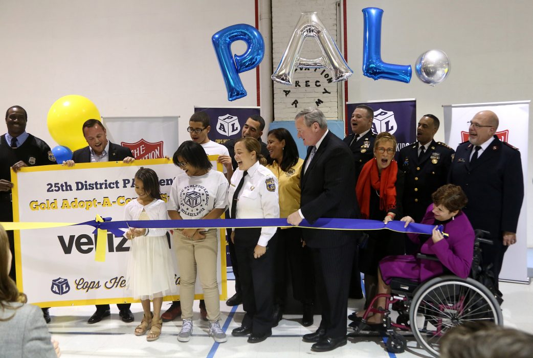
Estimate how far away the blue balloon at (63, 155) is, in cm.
571.9
